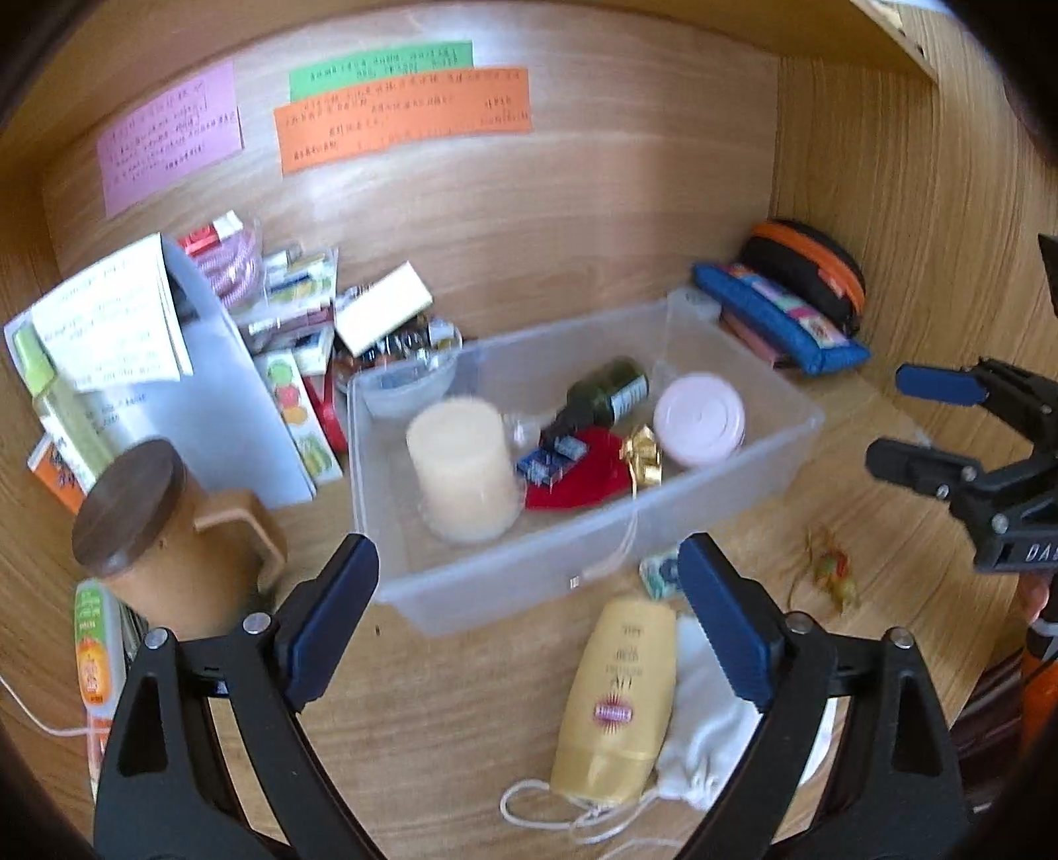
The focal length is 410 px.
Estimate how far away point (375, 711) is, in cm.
16.1
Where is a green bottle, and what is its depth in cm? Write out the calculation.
Location: (600, 398)
Opposite edges: (577, 382), (605, 428)
Apparent size = sqrt((605 - 577)^2 + (428 - 382)^2) = 54 px
True size ≈ 3.8 cm
Depth = focal length * true size / apparent size = 410 * 3.8 / 54 = 28.9 cm
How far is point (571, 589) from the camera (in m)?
0.209
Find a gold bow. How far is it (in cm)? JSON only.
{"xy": [641, 452], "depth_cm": 24.2}
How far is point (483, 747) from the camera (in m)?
0.149
